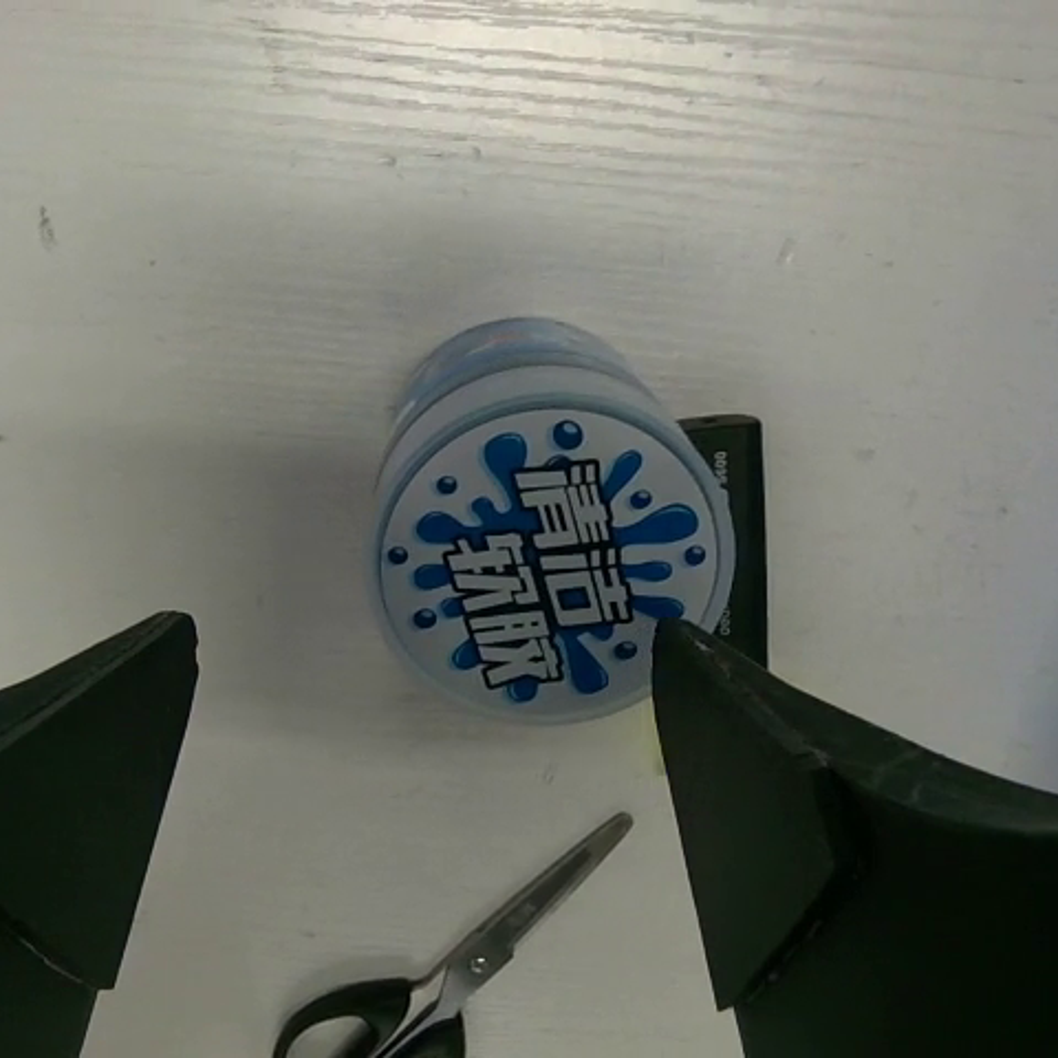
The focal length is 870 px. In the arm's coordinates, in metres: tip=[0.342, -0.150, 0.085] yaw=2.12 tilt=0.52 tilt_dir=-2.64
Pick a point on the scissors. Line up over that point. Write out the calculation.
Scissors: at (411, 1019)
Spot straight below the gripper: (420, 623)
Error right in the image ~ -0.008 m
Error up in the image ~ -0.184 m
Image right, in the arm's axes = (cos(yaw), sin(yaw)) = (cos(2.12), sin(2.12)) = (-0.522, 0.853)
Image up, in the arm's axes = (-sin(yaw), cos(yaw)) = (-0.853, -0.522)
Move = error right * image right + error up * image up = -0.008 * (-0.522, 0.853) + (-0.184) * (-0.853, -0.522) = (0.161, 0.089) m
New position = tip + move = (0.342, -0.150) + (0.161, 0.089) = (0.503, -0.061) m
Distance to move = sqrt(0.161**2 + 0.089**2) = 0.184 m
Lined up before the move (within 0.02 m)? 0.184 >= 0.02, so no
